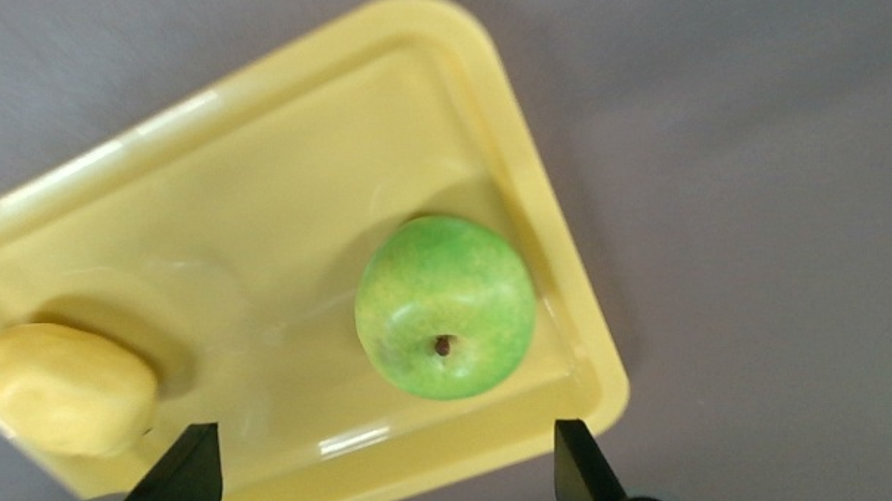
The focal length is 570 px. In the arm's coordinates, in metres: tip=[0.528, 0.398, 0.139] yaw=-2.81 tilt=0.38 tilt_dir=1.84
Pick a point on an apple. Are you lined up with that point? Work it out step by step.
Apple: pixel (446, 304)
Spot straight below the gripper: (401, 274)
Offset right in the picture: about 0.018 m
Offset up in the picture: about -0.008 m
Picture right, in the arm's axes = (cos(yaw), sin(yaw)) = (cos(-2.81), sin(-2.81)) = (-0.946, -0.326)
Picture up, in the arm's axes = (-sin(yaw), cos(yaw)) = (0.326, -0.946)
Move = offset right * picture right + offset up * picture up = 0.018 * (-0.946, -0.326) + (-0.008) * (0.326, -0.946) = (-0.020, 0.002) m
Target = tip + move = (0.528, 0.398) + (-0.020, 0.002) = (0.508, 0.400) m
Length of the move = sqrt((-0.020)^2 + 0.002^2) = 0.02010 m
Lined up (within 0.02 m)? 0.02010 >= 0.02, so no
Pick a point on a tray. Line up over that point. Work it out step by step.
Tray: pixel (319, 165)
Spot straight below the gripper: (401, 274)
Offset right in the picture: about -0.041 m
Offset up in the picture: about 0.027 m
Picture right, in the arm's axes = (cos(yaw), sin(yaw)) = (cos(-2.81), sin(-2.81)) = (-0.946, -0.326)
Picture up, in the arm's axes = (-sin(yaw), cos(yaw)) = (0.326, -0.946)
Move = offset right * picture right + offset up * picture up = -0.041 * (-0.946, -0.326) + 0.027 * (0.326, -0.946) = (0.048, -0.012) m
Target = tip + move = (0.528, 0.398) + (0.048, -0.012) = (0.576, 0.386) m
Length of the move = sqrt(0.048^2 + (-0.012)^2) = 0.049 m
Lined up to begin with (within 0.02 m)? 0.049 >= 0.02, so no
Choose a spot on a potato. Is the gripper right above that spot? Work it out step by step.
Potato: pixel (63, 388)
Spot straight below the gripper: (401, 274)
Offset right in the picture: about -0.175 m
Offset up in the picture: about -0.078 m
Picture right, in the arm's axes = (cos(yaw), sin(yaw)) = (cos(-2.81), sin(-2.81)) = (-0.946, -0.326)
Picture up, in the arm's axes = (-sin(yaw), cos(yaw)) = (0.326, -0.946)
Move = offset right * picture right + offset up * picture up = -0.175 * (-0.946, -0.326) + (-0.078) * (0.326, -0.946) = (0.140, 0.131) m
Target = tip + move = (0.528, 0.398) + (0.140, 0.131) = (0.668, 0.529) m
Length of the move = sqrt(0.140^2 + 0.131^2) = 0.192 m
Lined up (within 0.02 m)? 0.192 >= 0.02, so no
